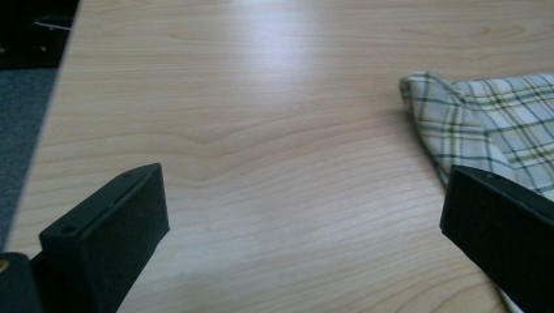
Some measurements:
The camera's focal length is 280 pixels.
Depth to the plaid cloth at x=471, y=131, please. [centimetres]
Estimated at 17.5 cm.
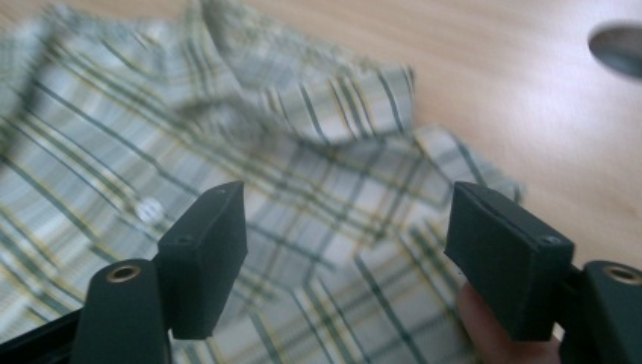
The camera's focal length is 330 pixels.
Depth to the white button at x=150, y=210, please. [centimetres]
Estimated at 14.8 cm.
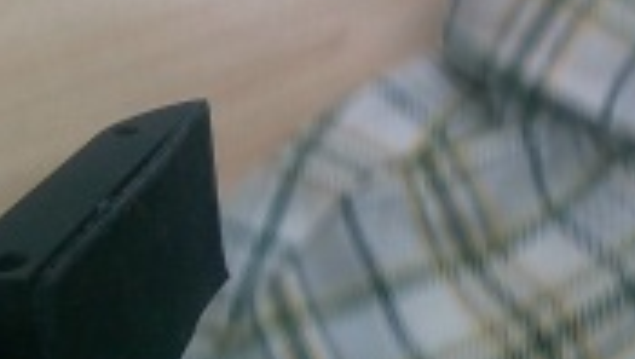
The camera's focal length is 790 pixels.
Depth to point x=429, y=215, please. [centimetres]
Estimated at 13.2 cm.
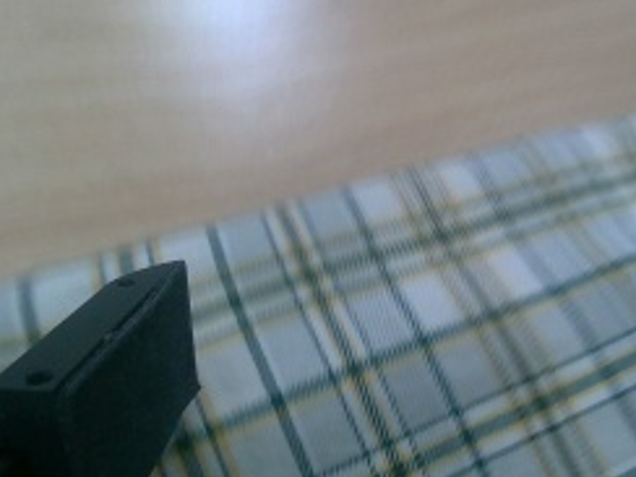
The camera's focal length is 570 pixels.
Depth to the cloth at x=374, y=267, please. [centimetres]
Estimated at 14.2 cm.
